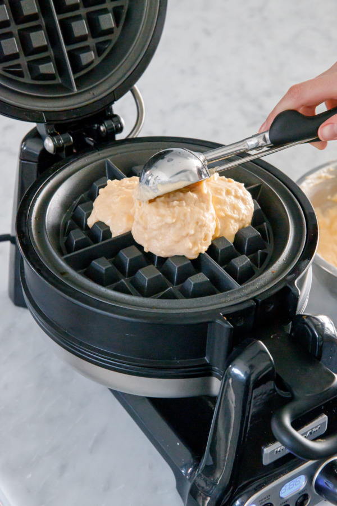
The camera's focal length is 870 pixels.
How far off is the scoop bowl at pixel (171, 172) from whoever took this picture, in cm? 74.3 centimeters
Please identify which of the batter mound at pixel (176, 222) and pixel (8, 316) is nearest the camera. the batter mound at pixel (176, 222)
From the viewpoint of this shot, is the waffle maker base under 51 centimeters away? (yes/no) no
What depth would a depth sensor at the camera report for the pale batter at pixel (175, 215), in cm? 74.8 centimeters
What distance separates pixel (269, 230) from the camera, in cm? 81.5 centimeters
